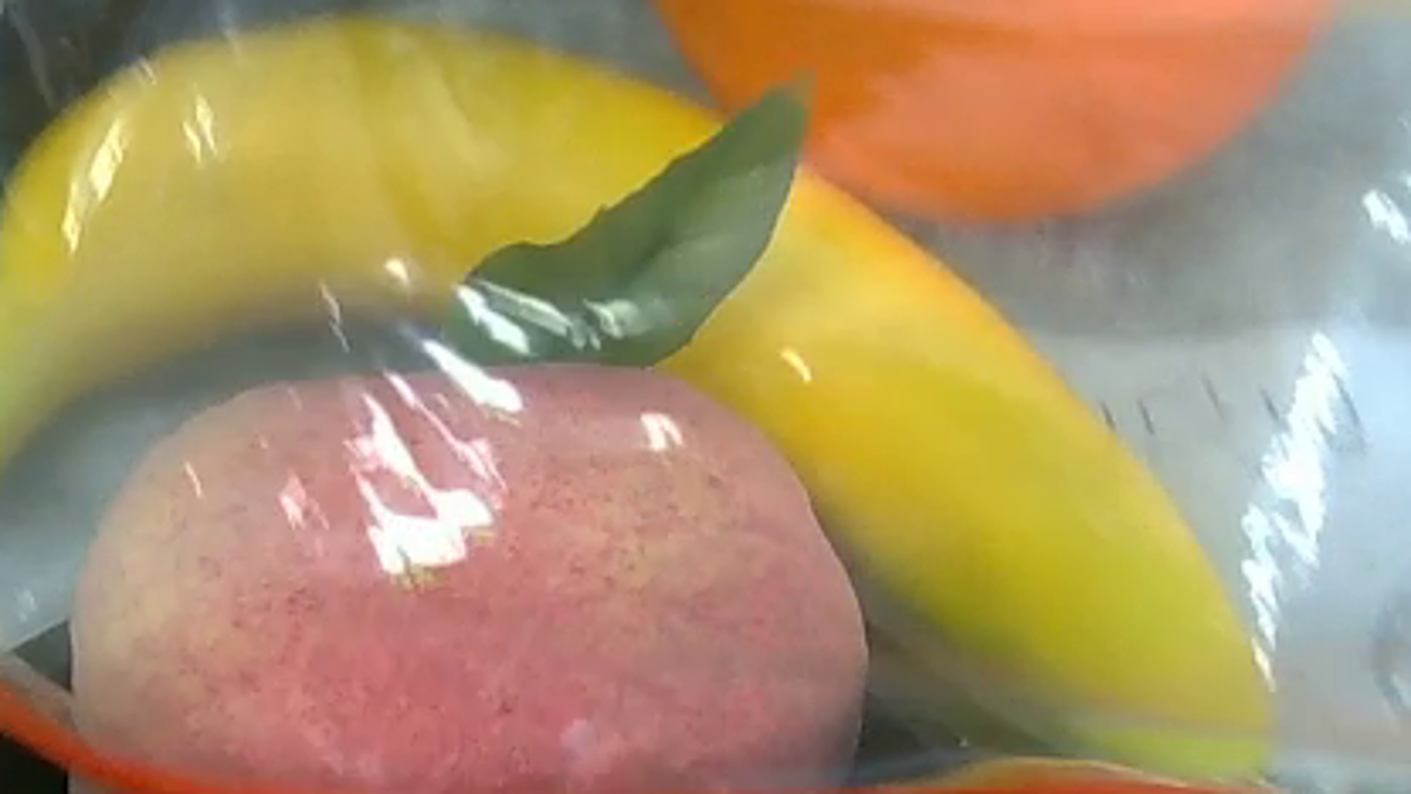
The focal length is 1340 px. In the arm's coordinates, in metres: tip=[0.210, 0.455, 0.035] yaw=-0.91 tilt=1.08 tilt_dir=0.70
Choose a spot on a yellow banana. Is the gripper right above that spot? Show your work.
Yellow banana: at (832, 371)
Spot straight below the gripper: (471, 647)
Gap right in the image ~ 0.039 m
Gap up in the image ~ 0.026 m
Image right, in the arm's axes = (cos(yaw), sin(yaw)) = (cos(-0.91), sin(-0.91)) = (0.614, -0.790)
Image up, in the arm's axes = (-sin(yaw), cos(yaw)) = (0.790, 0.614)
Move = gap right * image right + gap up * image up = 0.039 * (0.614, -0.790) + 0.026 * (0.790, 0.614) = (0.044, -0.015) m
Goal = tip + move = (0.210, 0.455) + (0.044, -0.015) = (0.254, 0.440) m
Distance to move = sqrt(0.044**2 + (-0.015)**2) = 0.046 m
Lined up (within 0.02 m)? 0.046 >= 0.02, so no
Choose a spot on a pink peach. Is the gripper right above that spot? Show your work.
Pink peach: at (459, 659)
Spot straight below the gripper: (471, 647)
Gap right in the image ~ 0.006 m
Gap up in the image ~ -0.004 m
Image right, in the arm's axes = (cos(yaw), sin(yaw)) = (cos(-0.91), sin(-0.91)) = (0.614, -0.790)
Image up, in the arm's axes = (-sin(yaw), cos(yaw)) = (0.790, 0.614)
Move = gap right * image right + gap up * image up = 0.006 * (0.614, -0.790) + (-0.004) * (0.790, 0.614) = (0.001, -0.007) m
Goal = tip + move = (0.210, 0.455) + (0.001, -0.007) = (0.211, 0.448) m
Distance to move = sqrt(0.001**2 + (-0.007)**2) = 0.007 m
Lined up (within 0.02 m)? 0.007 < 0.02, so yes
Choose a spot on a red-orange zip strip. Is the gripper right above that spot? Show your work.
Red-orange zip strip: at (1175, 792)
Spot straight below the gripper: (471, 647)
Gap right in the image ~ 0.056 m
Gap up in the image ~ -0.014 m
Image right, in the arm's axes = (cos(yaw), sin(yaw)) = (cos(-0.91), sin(-0.91)) = (0.614, -0.790)
Image up, in the arm's axes = (-sin(yaw), cos(yaw)) = (0.790, 0.614)
Move = gap right * image right + gap up * image up = 0.056 * (0.614, -0.790) + (-0.014) * (0.790, 0.614) = (0.023, -0.053) m
Goal = tip + move = (0.210, 0.455) + (0.023, -0.053) = (0.233, 0.402) m
Distance to move = sqrt(0.023**2 + (-0.053)**2) = 0.058 m
Lined up (within 0.02 m)? 0.058 >= 0.02, so no
